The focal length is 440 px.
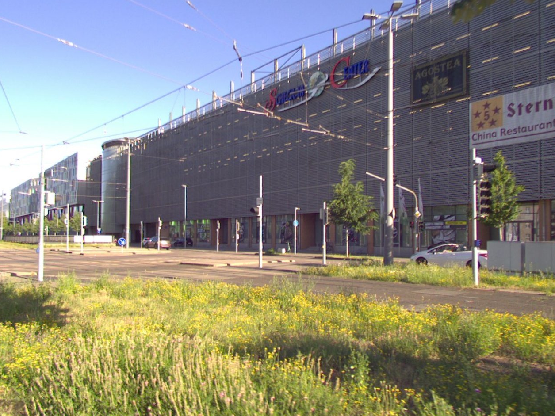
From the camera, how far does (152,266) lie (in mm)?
24676

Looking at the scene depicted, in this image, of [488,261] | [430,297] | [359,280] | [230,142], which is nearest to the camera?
[430,297]

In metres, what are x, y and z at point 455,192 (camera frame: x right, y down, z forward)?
(15.36, -1.27, 40.24)

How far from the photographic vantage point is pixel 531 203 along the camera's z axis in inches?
1501

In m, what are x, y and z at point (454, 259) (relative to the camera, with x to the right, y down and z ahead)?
(8.56, 2.46, 22.42)

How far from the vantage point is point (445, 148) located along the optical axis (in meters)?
41.1

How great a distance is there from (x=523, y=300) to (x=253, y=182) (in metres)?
51.7

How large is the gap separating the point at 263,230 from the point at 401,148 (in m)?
23.3

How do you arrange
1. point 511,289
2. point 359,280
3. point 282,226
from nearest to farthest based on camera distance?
point 511,289 < point 359,280 < point 282,226

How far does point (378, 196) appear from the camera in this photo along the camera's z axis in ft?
152

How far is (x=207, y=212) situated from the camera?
71957 mm

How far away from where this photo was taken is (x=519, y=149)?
120 feet

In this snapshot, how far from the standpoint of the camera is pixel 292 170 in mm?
56375

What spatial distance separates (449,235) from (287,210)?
69.6 feet

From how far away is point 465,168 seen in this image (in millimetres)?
39509

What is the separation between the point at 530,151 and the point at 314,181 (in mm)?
23463

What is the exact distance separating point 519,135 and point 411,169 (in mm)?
9599

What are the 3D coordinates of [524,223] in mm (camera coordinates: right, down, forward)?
(20147, 1251, 38416)

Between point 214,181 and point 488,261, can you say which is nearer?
point 488,261

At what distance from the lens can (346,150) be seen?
4999 cm

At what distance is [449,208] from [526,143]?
7974 mm

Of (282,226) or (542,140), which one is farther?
(282,226)

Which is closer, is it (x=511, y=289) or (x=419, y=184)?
(x=511, y=289)
